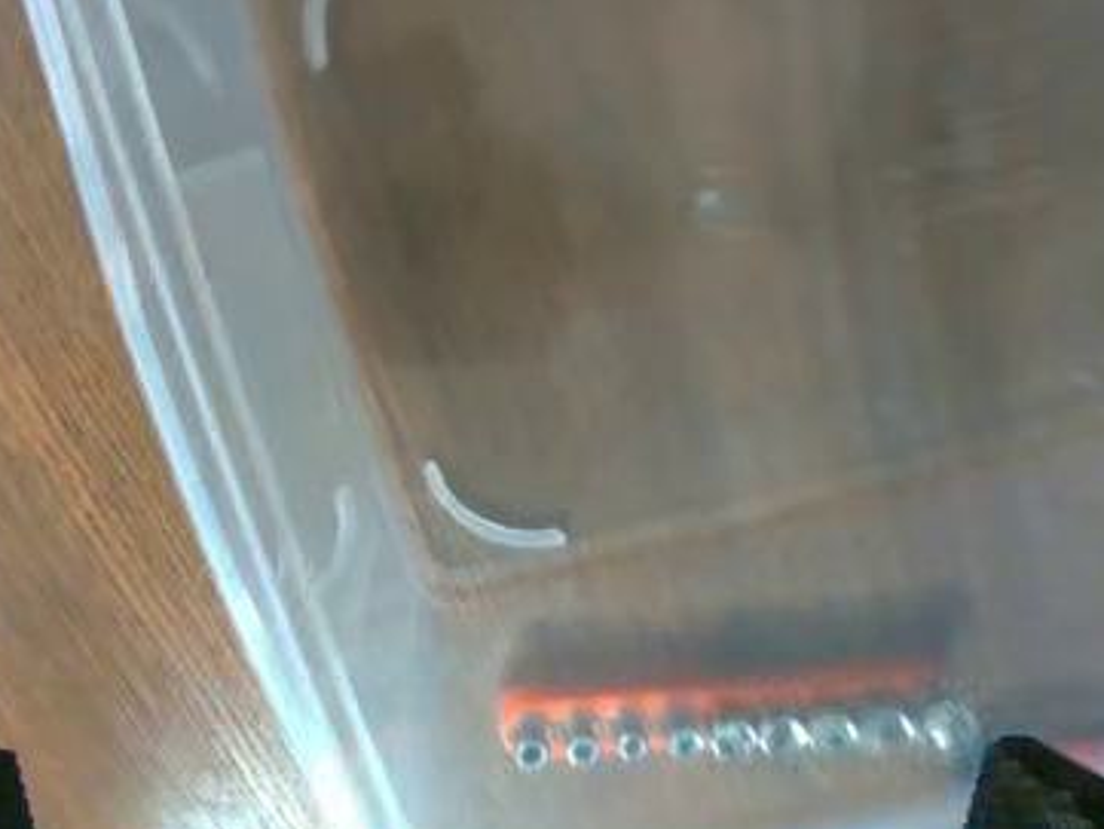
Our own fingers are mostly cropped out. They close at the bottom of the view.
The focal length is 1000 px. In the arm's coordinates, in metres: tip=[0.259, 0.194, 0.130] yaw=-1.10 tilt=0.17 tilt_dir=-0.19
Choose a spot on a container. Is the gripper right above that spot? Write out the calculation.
Container: pixel (799, 276)
Going straight down, the gripper lands at: (438, 397)
Error right in the image ≈ 0.084 m
Error up in the image ≈ 0.028 m
Image right, in the arm's axes = (cos(yaw), sin(yaw)) = (cos(-1.10), sin(-1.10)) = (0.454, -0.891)
Image up, in the arm's axes = (-sin(yaw), cos(yaw)) = (0.891, 0.454)
Move = error right × image right + error up × image up = 0.084 × (0.454, -0.891) + 0.028 × (0.891, 0.454) = (0.063, -0.062) m
New position = tip + move = (0.259, 0.194) + (0.063, -0.062) = (0.322, 0.132) m
Length of the move = √(0.063² + (-0.062)²) = 0.088 m
Lined up (within 0.02 m)? 0.088 ≥ 0.02, so no
